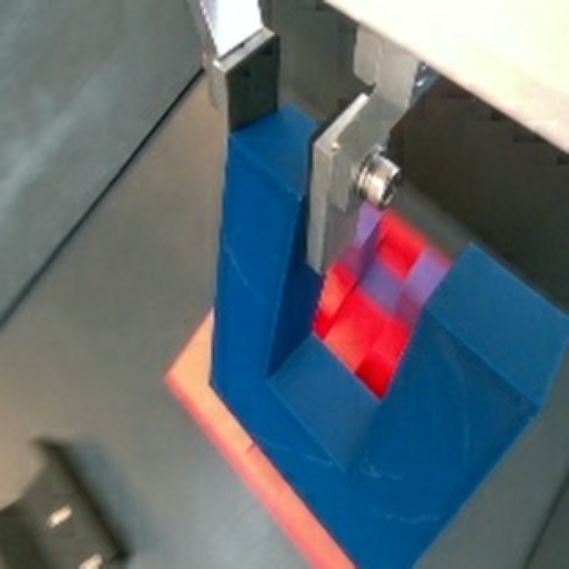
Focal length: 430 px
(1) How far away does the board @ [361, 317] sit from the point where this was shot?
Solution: ~40.9 cm.
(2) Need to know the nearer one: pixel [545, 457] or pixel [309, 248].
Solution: Pixel [309, 248].
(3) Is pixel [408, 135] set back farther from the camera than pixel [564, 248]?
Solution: Yes.
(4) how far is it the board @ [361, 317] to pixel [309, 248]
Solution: ~28.7 cm.
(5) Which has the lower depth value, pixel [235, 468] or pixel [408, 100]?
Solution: Pixel [408, 100].
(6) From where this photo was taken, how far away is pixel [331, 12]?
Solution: ~45.4 cm.
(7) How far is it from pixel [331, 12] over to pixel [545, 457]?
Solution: ~38.8 cm.
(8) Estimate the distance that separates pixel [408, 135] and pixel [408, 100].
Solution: ~38.6 cm.
